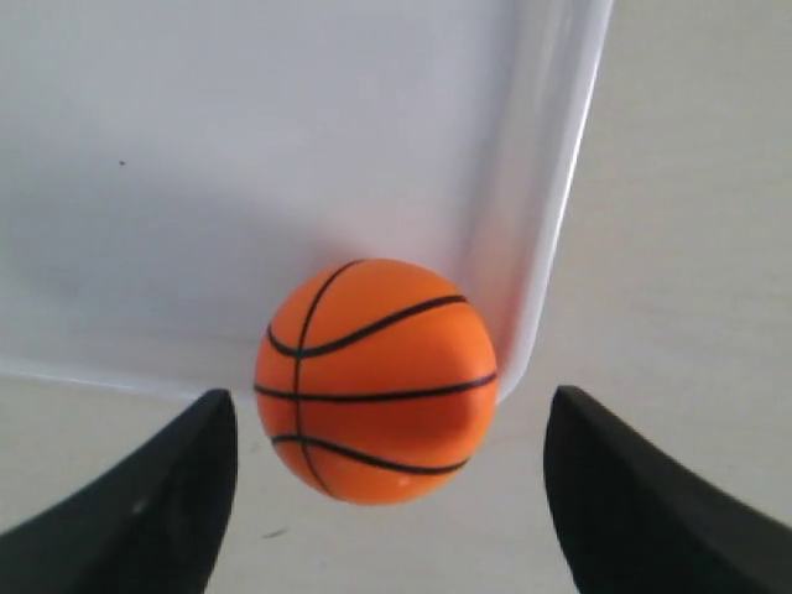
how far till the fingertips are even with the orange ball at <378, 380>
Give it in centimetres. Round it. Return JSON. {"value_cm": 1}
